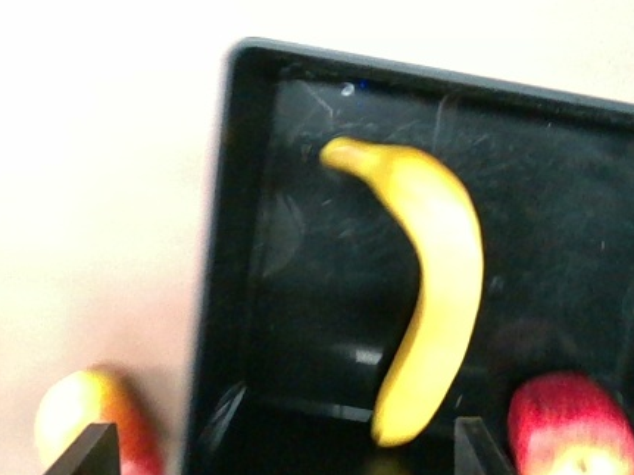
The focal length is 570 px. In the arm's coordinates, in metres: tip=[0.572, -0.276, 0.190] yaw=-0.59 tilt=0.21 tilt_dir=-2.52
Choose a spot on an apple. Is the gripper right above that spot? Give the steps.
Apple: at (572, 440)
Going straight down, the gripper lands at: (333, 229)
Offset right in the picture ≈ 0.138 m
Offset up in the picture ≈ -0.107 m
Picture right, in the arm's axes = (cos(yaw), sin(yaw)) = (cos(-0.59), sin(-0.59)) = (0.831, -0.556)
Picture up, in the arm's axes = (-sin(yaw), cos(yaw)) = (0.556, 0.831)
Move = offset right × picture right + offset up × picture up = 0.138 × (0.831, -0.556) + (-0.107) × (0.556, 0.831) = (0.055, -0.166) m
Target = tip + move = (0.572, -0.276) + (0.055, -0.166) = (0.627, -0.442) m
Length of the move = √(0.055² + (-0.166)²) = 0.175 m
Lined up (within 0.02 m)? 0.175 ≥ 0.02, so no
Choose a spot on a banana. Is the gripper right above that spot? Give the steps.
Banana: at (431, 294)
Going straight down, the gripper lands at: (333, 229)
Offset right in the picture ≈ 0.057 m
Offset up in the picture ≈ -0.028 m
Picture right, in the arm's axes = (cos(yaw), sin(yaw)) = (cos(-0.59), sin(-0.59)) = (0.831, -0.556)
Picture up, in the arm's axes = (-sin(yaw), cos(yaw)) = (0.556, 0.831)
Move = offset right × picture right + offset up × picture up = 0.057 × (0.831, -0.556) + (-0.028) × (0.556, 0.831) = (0.032, -0.055) m
Target = tip + move = (0.572, -0.276) + (0.032, -0.055) = (0.604, -0.331) m
Length of the move = √(0.032² + (-0.055)²) = 0.064 m
Lined up (within 0.02 m)? 0.064 ≥ 0.02, so no
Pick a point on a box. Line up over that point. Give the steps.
Box: at (558, 197)
Going straight down, the gripper lands at: (333, 229)
Offset right in the picture ≈ 0.135 m
Offset up in the picture ≈ 0.019 m
Picture right, in the arm's axes = (cos(yaw), sin(yaw)) = (cos(-0.59), sin(-0.59)) = (0.831, -0.556)
Picture up, in the arm's axes = (-sin(yaw), cos(yaw)) = (0.556, 0.831)
Move = offset right × picture right + offset up × picture up = 0.135 × (0.831, -0.556) + 0.019 × (0.556, 0.831) = (0.123, -0.059) m
Target = tip + move = (0.572, -0.276) + (0.123, -0.059) = (0.695, -0.335) m
Length of the move = √(0.123² + (-0.059)²) = 0.136 m
Lined up to begin with (within 0.02 m)? 0.136 ≥ 0.02, so no
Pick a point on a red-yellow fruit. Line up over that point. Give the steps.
Red-yellow fruit: at (69, 415)
Going straight down, the gripper lands at: (333, 229)
Offset right in the picture ≈ -0.165 m
Offset up in the picture ≈ -0.109 m
Picture right, in the arm's axes = (cos(yaw), sin(yaw)) = (cos(-0.59), sin(-0.59)) = (0.831, -0.556)
Picture up, in the arm's axes = (-sin(yaw), cos(yaw)) = (0.556, 0.831)
Move = offset right × picture right + offset up × picture up = -0.165 × (0.831, -0.556) + (-0.109) × (0.556, 0.831) = (-0.198, 0.001) m
Target = tip + move = (0.572, -0.276) + (-0.198, 0.001) = (0.374, -0.275) m
Length of the move = √((-0.198)² + 0.001²) = 0.198 m
Lined up to begin with (within 0.02 m)? 0.198 ≥ 0.02, so no
